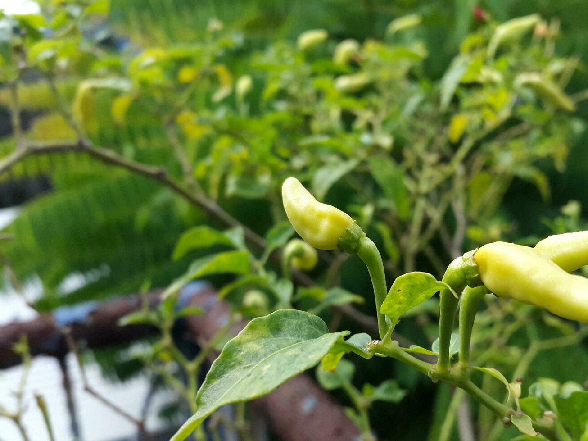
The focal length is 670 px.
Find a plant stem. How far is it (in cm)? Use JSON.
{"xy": [375, 278], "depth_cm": 16.3}
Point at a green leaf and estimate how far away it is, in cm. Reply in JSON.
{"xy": [212, 268], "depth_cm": 24.6}
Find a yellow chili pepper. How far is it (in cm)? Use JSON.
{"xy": [547, 284], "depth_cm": 13.6}
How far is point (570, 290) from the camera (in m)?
0.133
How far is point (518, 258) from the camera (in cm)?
13.8
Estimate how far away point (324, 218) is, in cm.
16.5
